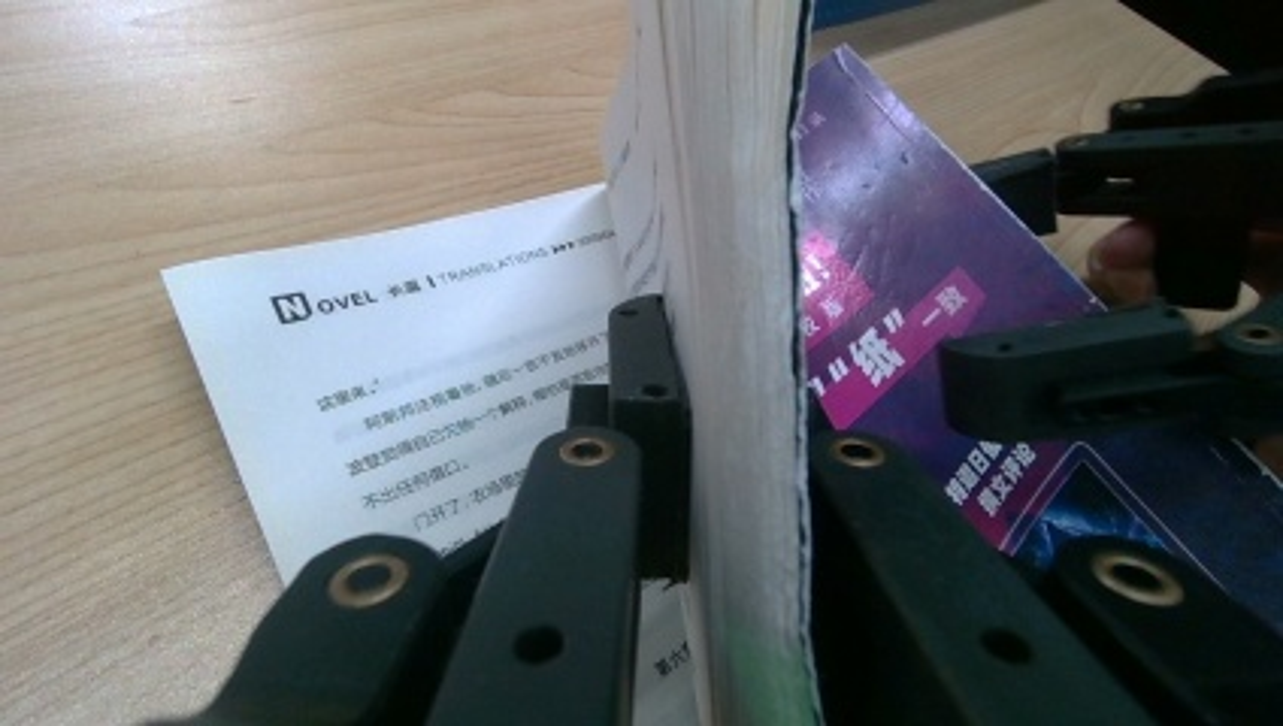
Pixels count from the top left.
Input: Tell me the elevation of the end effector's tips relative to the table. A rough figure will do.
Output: 4 cm
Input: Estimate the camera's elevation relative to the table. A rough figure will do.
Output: 12 cm
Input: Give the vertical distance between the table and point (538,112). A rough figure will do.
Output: 0 cm
